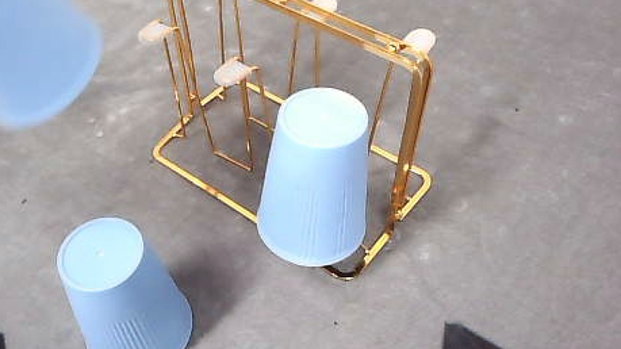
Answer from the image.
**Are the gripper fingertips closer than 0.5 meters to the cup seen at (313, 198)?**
Yes.

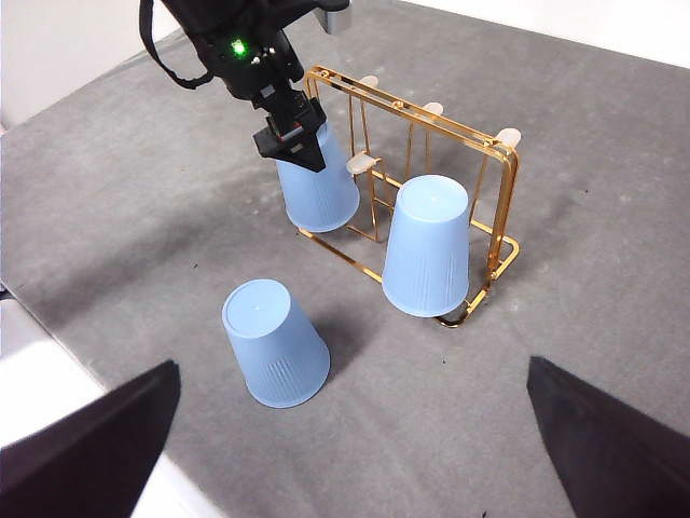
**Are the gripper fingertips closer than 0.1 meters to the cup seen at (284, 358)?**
No.

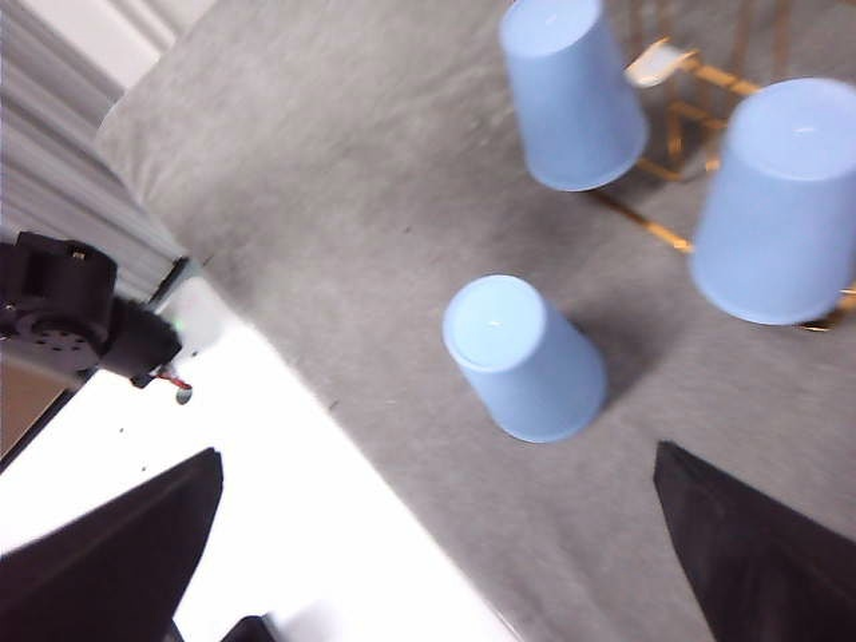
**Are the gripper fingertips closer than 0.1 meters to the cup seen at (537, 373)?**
No.

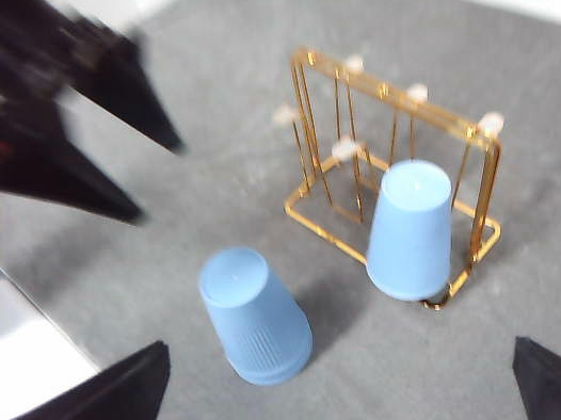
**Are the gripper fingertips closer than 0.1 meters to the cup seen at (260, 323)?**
No.

